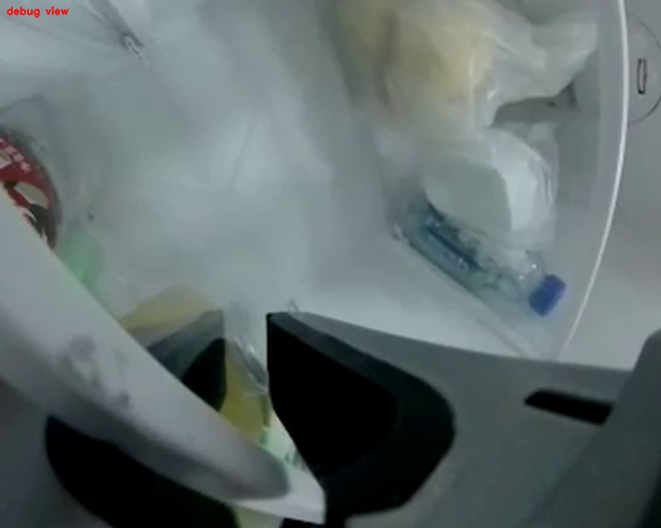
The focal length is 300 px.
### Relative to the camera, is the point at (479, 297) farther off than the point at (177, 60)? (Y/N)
Y

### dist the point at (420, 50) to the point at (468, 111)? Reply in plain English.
Close to 6.2 centimeters.

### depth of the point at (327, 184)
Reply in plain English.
The camera is 39.1 centimeters from the point at (327, 184).

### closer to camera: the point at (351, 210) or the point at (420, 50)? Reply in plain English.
The point at (420, 50), it seems.

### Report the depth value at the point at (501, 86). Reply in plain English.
I'd say 21.4 centimeters.

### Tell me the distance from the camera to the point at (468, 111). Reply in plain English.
The camera is 21.9 centimeters from the point at (468, 111).

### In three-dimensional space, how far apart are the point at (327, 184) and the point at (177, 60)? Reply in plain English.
About 24.2 centimeters.

